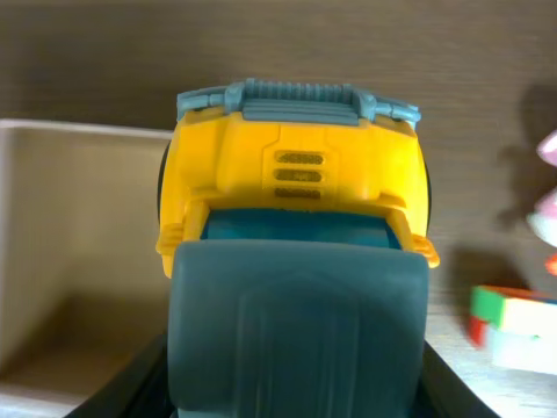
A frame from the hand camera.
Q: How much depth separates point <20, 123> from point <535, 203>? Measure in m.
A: Looks like 0.072 m.
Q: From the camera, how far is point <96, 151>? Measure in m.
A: Its depth is about 0.341 m.
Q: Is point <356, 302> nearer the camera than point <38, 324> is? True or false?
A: true
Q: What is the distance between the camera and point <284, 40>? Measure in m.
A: 0.332 m or so.
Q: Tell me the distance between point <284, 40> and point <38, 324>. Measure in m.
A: It comes to 0.320 m.
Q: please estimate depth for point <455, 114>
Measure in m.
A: Looks like 0.323 m.
